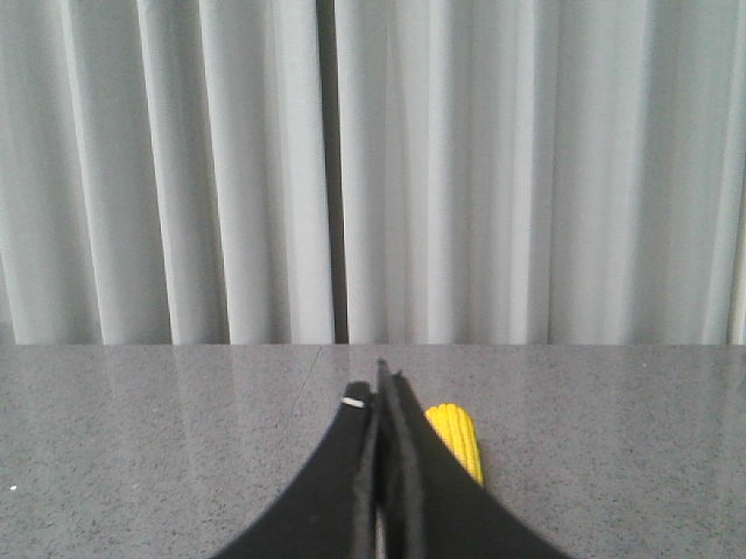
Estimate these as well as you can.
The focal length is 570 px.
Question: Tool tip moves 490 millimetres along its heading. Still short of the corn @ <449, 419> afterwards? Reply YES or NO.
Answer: NO

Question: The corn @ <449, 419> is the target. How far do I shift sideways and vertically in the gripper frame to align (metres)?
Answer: right: 0.07, down: 0.23

